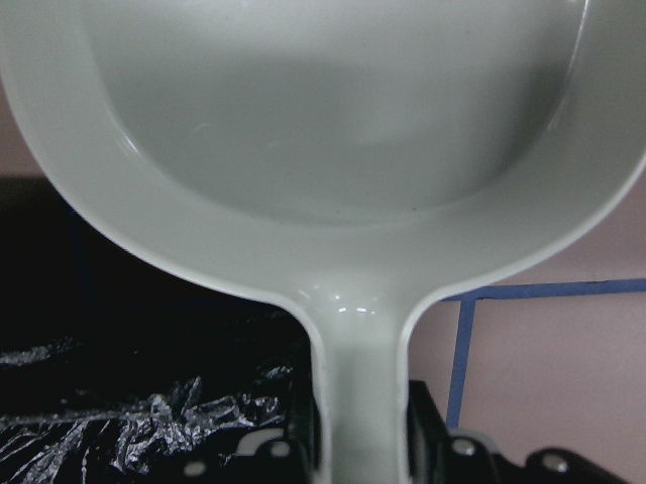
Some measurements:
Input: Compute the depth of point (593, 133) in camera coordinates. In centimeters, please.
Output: It's about 18.1cm away.
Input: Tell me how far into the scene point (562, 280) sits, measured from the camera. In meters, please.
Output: Somewhere near 0.312m.
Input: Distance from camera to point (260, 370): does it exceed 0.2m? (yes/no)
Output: Yes
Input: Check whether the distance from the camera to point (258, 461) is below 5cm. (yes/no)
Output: No
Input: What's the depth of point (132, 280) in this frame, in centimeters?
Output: 27.8cm or so.
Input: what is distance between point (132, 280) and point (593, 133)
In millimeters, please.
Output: About 247mm, straight-line.
